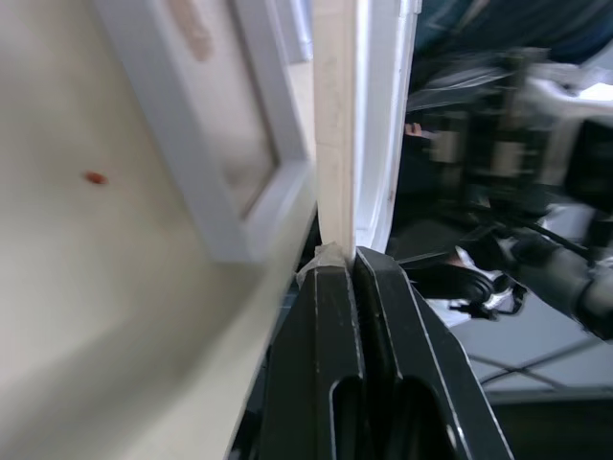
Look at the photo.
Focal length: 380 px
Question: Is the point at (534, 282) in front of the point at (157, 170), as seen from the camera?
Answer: no

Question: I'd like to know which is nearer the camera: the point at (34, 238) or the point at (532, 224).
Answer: the point at (34, 238)

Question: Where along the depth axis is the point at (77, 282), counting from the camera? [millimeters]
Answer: 94 mm

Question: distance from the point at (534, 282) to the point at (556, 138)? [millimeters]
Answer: 194 mm

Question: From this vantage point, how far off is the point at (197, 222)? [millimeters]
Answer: 137 mm

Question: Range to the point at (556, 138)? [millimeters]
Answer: 162 mm

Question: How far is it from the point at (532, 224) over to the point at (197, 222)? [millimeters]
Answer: 178 mm

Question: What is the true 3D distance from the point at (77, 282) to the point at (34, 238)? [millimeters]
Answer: 15 mm

